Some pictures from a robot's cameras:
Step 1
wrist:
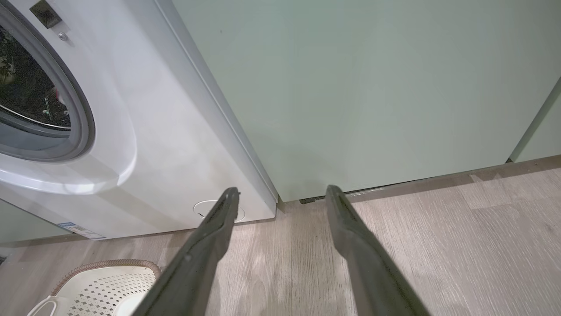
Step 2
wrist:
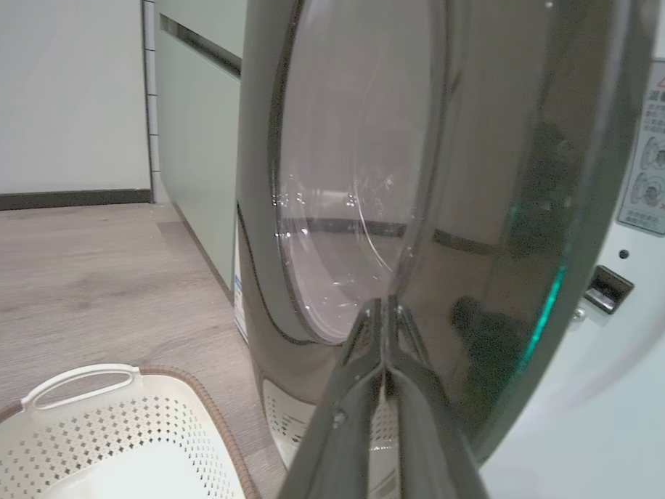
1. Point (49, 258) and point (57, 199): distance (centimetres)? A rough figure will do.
27 cm
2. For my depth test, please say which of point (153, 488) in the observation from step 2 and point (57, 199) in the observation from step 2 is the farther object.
point (57, 199) in the observation from step 2
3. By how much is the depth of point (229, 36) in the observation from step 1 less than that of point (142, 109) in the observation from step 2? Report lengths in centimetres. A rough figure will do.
83 cm
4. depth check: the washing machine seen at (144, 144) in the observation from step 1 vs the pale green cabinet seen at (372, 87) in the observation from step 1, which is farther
the washing machine
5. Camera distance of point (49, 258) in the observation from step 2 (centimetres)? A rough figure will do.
89 cm
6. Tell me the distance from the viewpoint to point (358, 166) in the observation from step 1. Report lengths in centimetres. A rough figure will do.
36 cm
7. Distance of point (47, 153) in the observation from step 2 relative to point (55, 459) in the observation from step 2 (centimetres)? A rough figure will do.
84 cm
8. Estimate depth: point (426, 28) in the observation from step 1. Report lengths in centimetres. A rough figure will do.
20 cm
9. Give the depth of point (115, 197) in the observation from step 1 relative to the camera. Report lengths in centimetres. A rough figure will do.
43 cm
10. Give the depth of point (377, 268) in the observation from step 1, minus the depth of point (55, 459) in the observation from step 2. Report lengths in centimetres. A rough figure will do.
-41 cm
